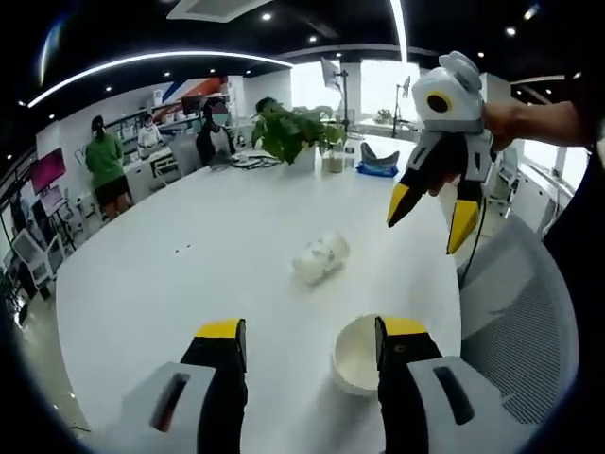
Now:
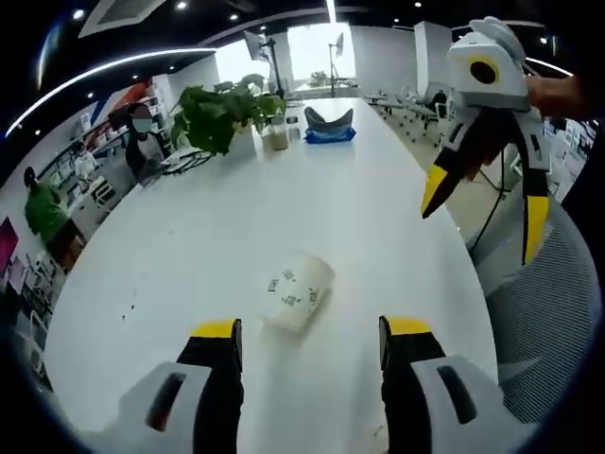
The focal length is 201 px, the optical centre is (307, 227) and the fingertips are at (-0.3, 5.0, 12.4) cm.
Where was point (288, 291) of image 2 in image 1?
[317, 247]
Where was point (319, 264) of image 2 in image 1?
[341, 239]
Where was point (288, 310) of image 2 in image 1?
[313, 261]
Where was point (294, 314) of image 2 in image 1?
[316, 263]
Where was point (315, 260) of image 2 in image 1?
[339, 235]
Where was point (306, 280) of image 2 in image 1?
[330, 244]
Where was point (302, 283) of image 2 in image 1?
[327, 245]
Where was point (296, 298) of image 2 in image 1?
[320, 253]
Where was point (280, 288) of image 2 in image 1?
[312, 246]
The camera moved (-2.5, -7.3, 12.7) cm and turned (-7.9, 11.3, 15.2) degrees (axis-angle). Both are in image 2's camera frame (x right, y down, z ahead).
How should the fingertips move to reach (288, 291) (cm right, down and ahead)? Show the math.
Same point in image 1: (317, 247)
Lens distortion: small
Corrected for the turn = (317, 247) rotated by (7.9, -11.3, -15.2) degrees = (279, 221)
Disparity in y = 221 - 291 = -70 px
Pixels from centre = 221 - 227 = -6 px
Depth = (focal length · move down - pixels from centre · move ahead) / disparity = (201 · (-7.3) - (-6) · 12.7) / (-70) = (-1467.3 - (-76.2)) / (-70) = -1391.1 / (-70) = 19.9 cm
Right of the camera ≈ -1.9 cm
Down from the camera ≈ 6.6 cm
Offset = (right, down, depth) - fingertips = (-1.9, 6.6, 19.9) - (-0.3, 5.0, 12.4) = (-1.6, 1.6, 7.5) cm
If I closed now, would that point be between the fingertips? no
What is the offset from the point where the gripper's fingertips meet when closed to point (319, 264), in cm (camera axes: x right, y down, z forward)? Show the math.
Same point in image 1: (341, 239)
Lens distortion: small
Corrected for the turn = (341, 239) rotated by (7.9, -11.3, -15.2) degrees = (300, 207)
Disparity in y = 207 - 264 = -57 px
Pixels from centre = 207 - 227 = -20 px
Depth = (focal length · move down - pixels from centre · move ahead) / disparity = (201 · (-7.3) - (-20) · 12.7) / (-57) = (-1467.3 - (-254)) / (-57) = -1213.3 / (-57) = 21.3 cm
Right of the camera = (x - centre x) · depth / focal length = (319 - 307) · 21.3 / 201 = 1.3 cm
Down from the camera = (y - centre y) · depth / focal length = (264 - 227) · 21.3 / 201 = 3.9 cm
Offset = (right, down, depth) - fingertips = (1.3, 3.9, 21.3) - (-0.3, 5.0, 12.4) = (1.6, -1.1, 8.9) cm
If I closed now, would that point be between the fingertips? no
